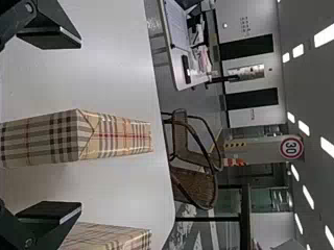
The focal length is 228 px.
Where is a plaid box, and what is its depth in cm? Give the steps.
Pixel: (49, 138)
Opposite edges: (70, 109), (76, 161)
Size in pixels = √((76 − 70)² + (161 − 109)²) = 52 px
Real size ≈ 3.1 cm
Distance from the camera = focal length × real size / size in pixels = 228 × 3.1 / 52 = 13.6 cm
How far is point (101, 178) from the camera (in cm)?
31.4
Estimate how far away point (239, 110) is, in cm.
972.7
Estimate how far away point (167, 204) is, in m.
0.53
